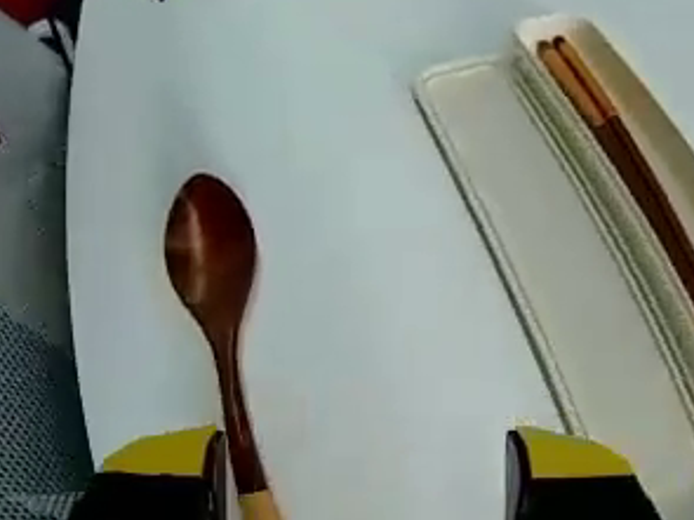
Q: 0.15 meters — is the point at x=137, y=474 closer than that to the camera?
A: Yes.
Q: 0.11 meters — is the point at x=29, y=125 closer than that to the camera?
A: No.
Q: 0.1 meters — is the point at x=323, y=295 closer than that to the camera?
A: No.
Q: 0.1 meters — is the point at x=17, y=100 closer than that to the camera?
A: No.
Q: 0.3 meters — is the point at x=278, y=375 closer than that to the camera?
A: Yes.
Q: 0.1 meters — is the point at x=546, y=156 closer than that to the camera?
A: No.
